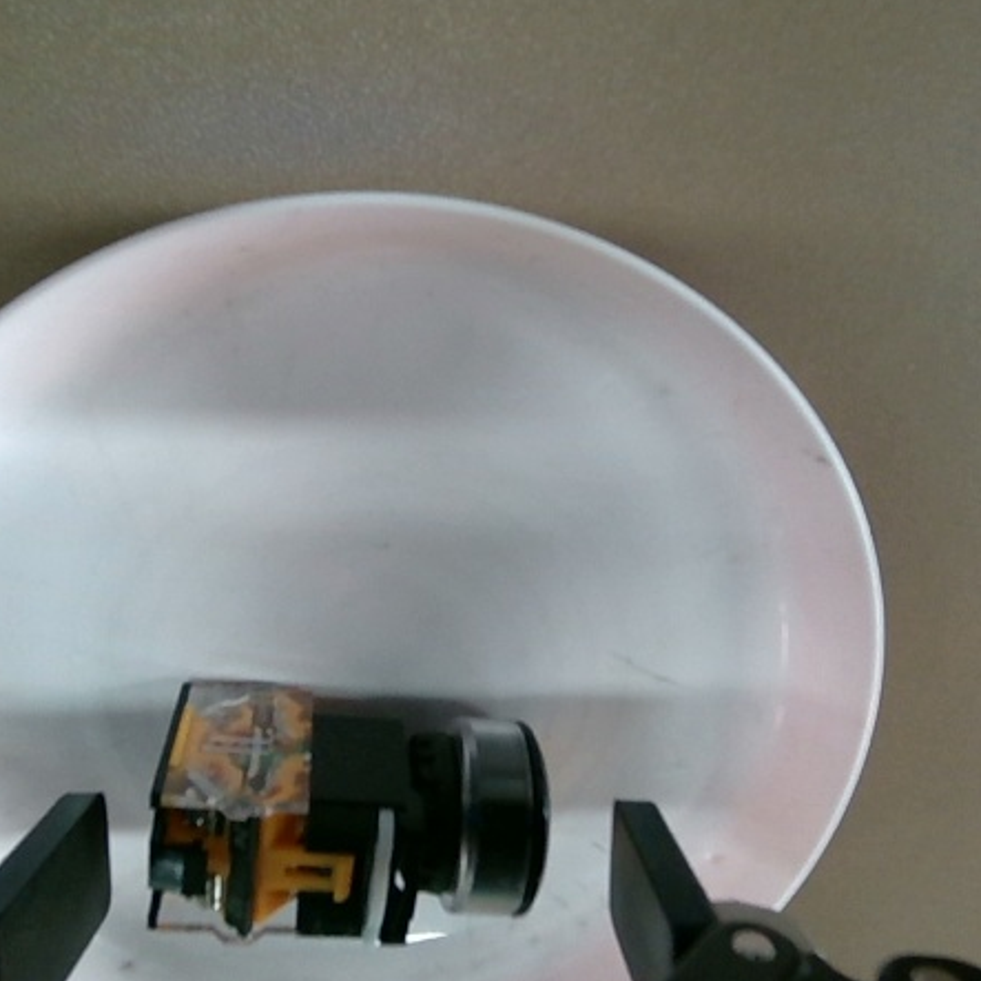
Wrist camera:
Q: Need to align with the plate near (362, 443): what's my horizontal and vertical correction? Use a full sentence.
A: You point straight at the plate after moving 0.0 centimeters to the left and 7.2 centimeters up.
